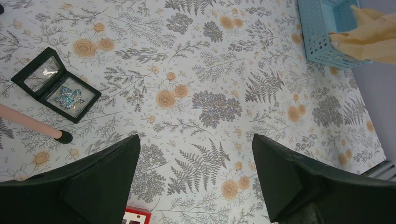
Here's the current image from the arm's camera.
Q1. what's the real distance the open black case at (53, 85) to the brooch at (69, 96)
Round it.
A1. 0.03 metres

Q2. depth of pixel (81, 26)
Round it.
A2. 0.39 metres

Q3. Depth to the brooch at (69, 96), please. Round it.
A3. 0.35 metres

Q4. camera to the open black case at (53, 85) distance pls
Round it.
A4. 0.34 metres

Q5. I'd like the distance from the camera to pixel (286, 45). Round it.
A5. 0.62 metres

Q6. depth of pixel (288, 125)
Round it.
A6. 0.54 metres

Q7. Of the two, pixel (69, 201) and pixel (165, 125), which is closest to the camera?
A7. Pixel (69, 201)

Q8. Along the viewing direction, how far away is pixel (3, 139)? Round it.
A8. 0.30 metres

